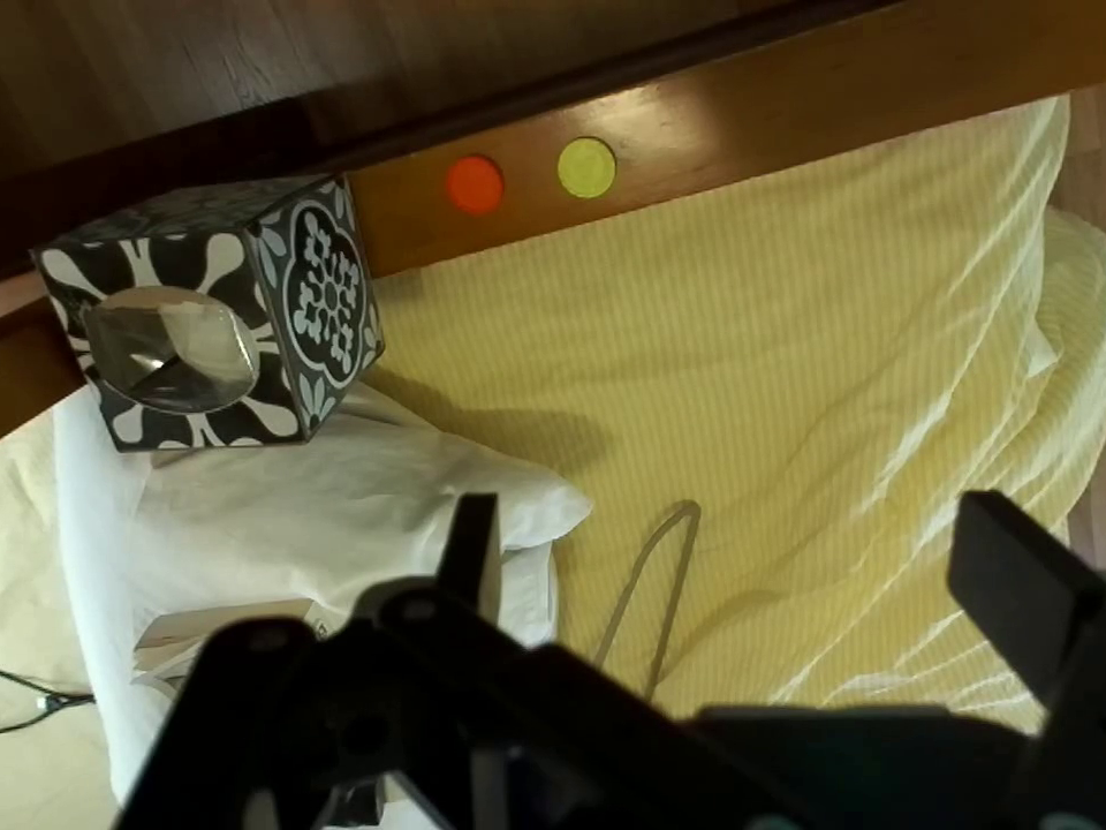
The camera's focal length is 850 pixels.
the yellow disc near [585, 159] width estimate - 3.4 centimeters
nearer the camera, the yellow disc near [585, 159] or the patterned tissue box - The patterned tissue box
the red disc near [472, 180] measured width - 3.6 centimeters
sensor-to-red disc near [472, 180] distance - 51.9 centimeters
